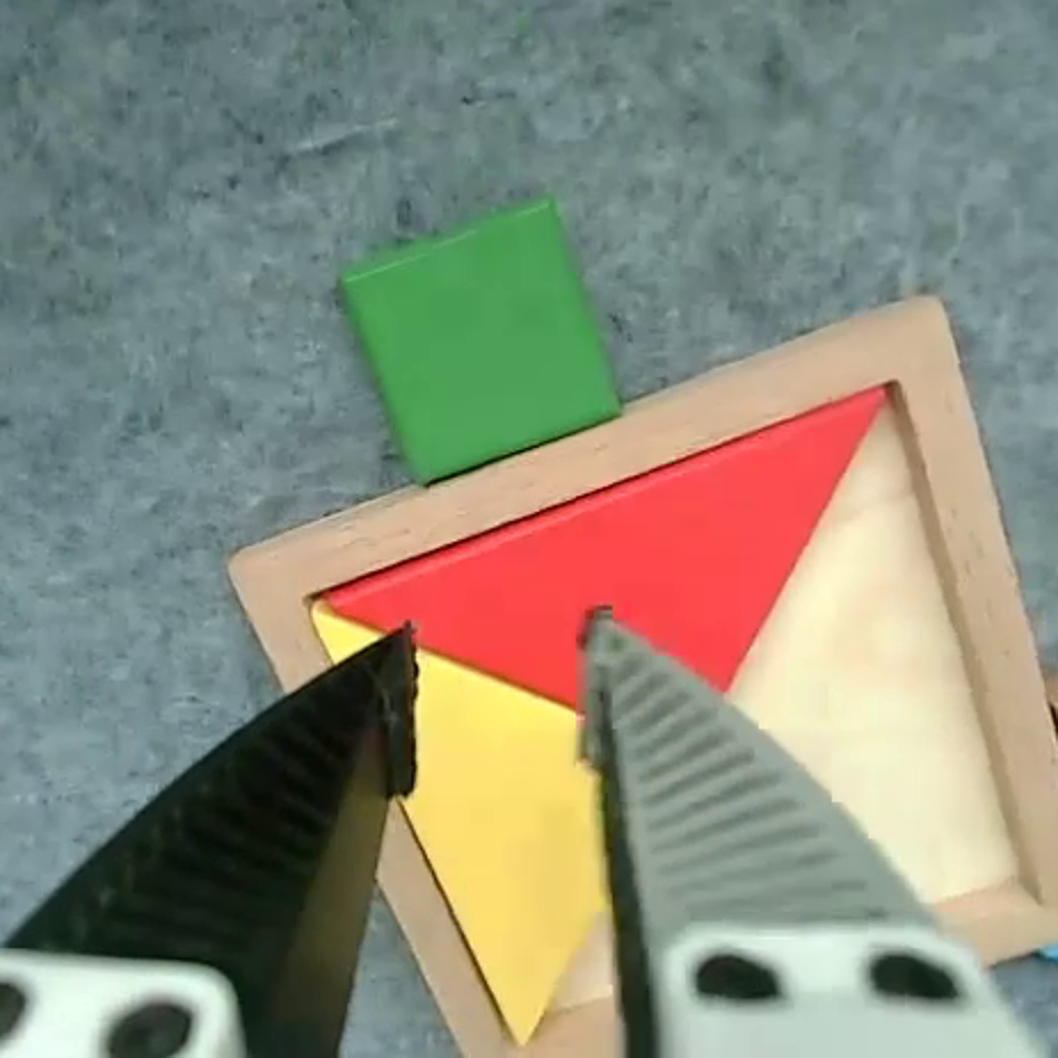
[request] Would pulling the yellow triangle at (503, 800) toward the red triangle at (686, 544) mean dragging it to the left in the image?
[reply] No.
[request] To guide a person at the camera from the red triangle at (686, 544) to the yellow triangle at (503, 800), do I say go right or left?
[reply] Left.
